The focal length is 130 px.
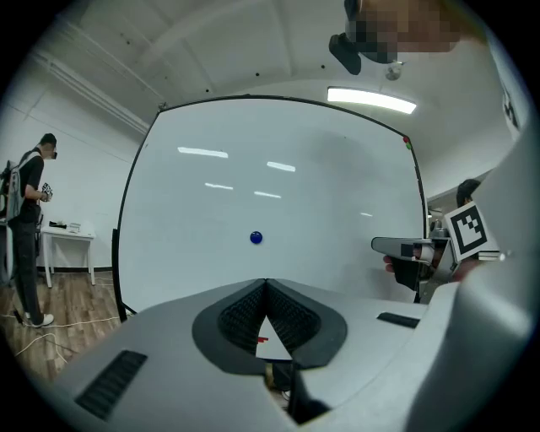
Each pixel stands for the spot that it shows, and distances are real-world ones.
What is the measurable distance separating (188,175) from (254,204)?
0.220 meters

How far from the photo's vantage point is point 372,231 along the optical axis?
304mm

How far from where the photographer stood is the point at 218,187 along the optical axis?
32.3 centimetres

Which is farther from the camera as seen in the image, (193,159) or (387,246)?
(193,159)

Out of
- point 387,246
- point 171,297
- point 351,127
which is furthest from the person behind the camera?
point 351,127

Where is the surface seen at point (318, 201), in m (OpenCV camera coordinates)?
(0.125, -0.037, 0.316)

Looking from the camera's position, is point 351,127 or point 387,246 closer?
point 387,246

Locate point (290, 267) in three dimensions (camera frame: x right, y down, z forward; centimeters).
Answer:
(5.0, 12.8, 29.5)

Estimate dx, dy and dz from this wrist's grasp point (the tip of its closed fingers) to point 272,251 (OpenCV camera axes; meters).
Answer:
(-0.003, 0.035, 0.190)

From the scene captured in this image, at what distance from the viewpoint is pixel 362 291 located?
282mm

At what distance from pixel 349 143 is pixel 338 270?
0.386 m

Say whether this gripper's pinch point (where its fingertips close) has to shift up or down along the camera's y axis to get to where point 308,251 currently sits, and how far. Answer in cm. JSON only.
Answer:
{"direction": "down", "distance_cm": 3.4}

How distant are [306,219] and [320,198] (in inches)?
2.65

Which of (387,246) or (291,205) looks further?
(291,205)

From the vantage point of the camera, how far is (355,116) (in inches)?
14.18

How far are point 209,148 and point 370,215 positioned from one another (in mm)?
516

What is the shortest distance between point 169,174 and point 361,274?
0.644m

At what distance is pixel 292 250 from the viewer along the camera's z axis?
11.82 inches

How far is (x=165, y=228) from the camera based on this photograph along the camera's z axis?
0.309 m

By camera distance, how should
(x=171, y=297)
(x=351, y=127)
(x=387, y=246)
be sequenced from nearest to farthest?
(x=387, y=246), (x=171, y=297), (x=351, y=127)

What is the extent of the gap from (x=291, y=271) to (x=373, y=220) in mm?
274

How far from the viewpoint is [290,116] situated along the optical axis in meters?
0.355

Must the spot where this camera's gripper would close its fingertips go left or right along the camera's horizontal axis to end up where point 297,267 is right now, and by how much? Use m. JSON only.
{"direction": "right", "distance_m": 0.059}

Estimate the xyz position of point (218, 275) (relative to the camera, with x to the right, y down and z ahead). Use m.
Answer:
(-0.129, 0.152, 0.292)

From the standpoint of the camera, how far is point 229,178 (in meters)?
0.326

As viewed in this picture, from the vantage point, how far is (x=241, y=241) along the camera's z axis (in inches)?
11.98

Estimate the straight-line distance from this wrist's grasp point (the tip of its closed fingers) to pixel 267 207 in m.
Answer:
0.218
